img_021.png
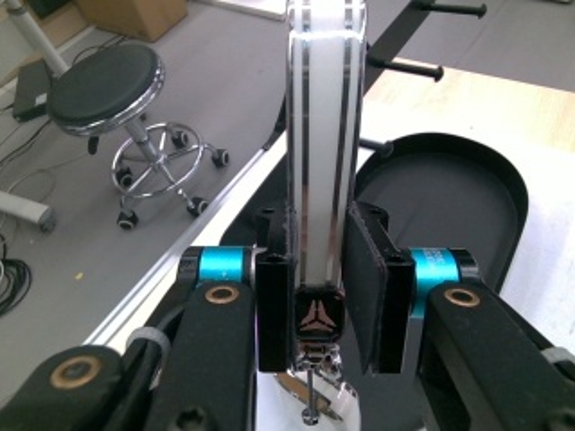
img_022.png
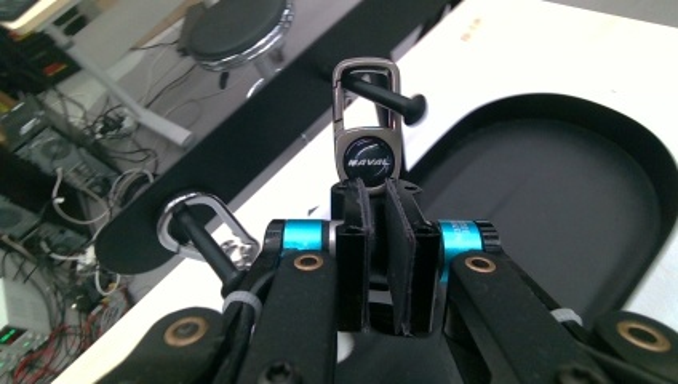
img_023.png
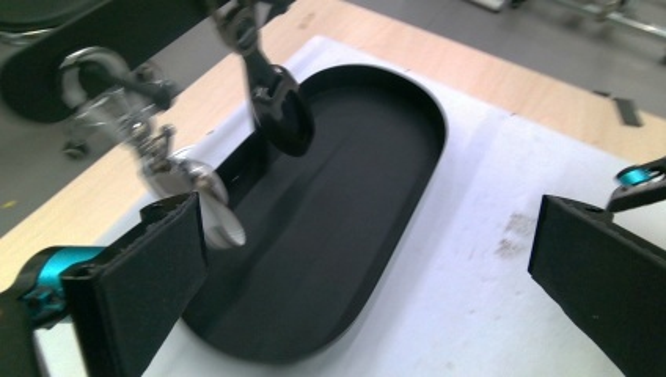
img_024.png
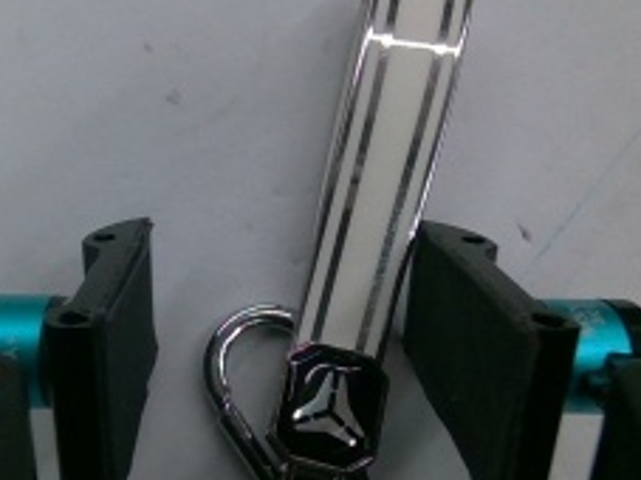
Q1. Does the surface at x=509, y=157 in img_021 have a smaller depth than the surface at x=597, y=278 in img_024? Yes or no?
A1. no

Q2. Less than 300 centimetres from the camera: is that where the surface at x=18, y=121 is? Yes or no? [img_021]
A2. yes

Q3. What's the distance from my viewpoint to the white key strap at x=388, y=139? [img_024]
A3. about 10.3 centimetres

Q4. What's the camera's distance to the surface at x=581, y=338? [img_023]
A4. about 25.1 centimetres

